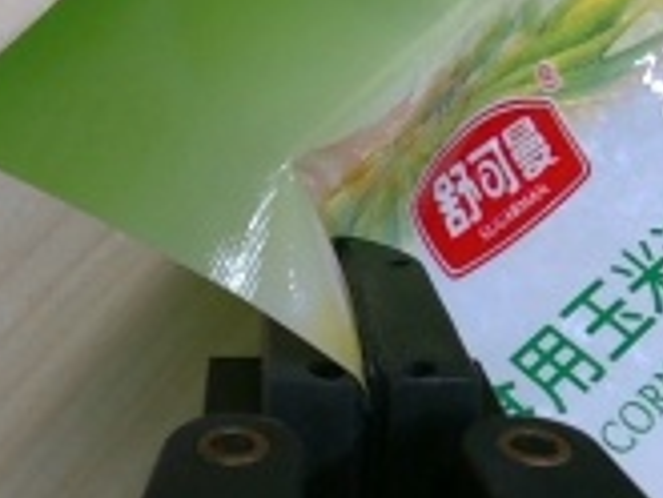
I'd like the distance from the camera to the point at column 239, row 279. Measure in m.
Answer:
Around 0.093 m
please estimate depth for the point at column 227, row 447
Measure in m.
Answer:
Around 0.077 m
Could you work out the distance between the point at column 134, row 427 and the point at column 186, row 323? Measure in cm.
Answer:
Around 1.9 cm
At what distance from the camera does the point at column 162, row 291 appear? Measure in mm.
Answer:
Around 140 mm
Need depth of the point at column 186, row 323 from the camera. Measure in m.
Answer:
Around 0.140 m
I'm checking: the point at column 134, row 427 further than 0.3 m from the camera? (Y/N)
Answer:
N
